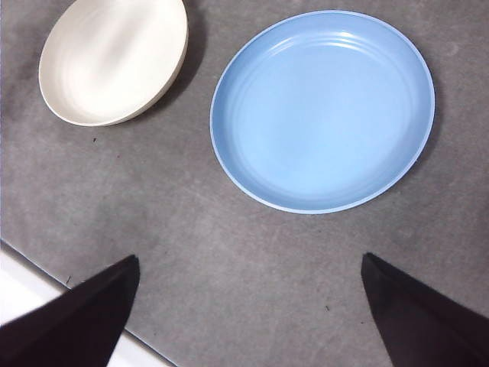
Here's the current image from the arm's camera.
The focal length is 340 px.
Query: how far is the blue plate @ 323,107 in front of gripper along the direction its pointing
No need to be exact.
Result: 24 cm
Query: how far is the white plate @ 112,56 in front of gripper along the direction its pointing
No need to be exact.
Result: 34 cm
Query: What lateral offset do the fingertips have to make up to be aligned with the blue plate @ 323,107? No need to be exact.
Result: right by 7 cm
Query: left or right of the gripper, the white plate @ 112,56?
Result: left
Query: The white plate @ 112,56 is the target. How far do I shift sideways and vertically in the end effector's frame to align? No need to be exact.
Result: left by 17 cm; up by 6 cm
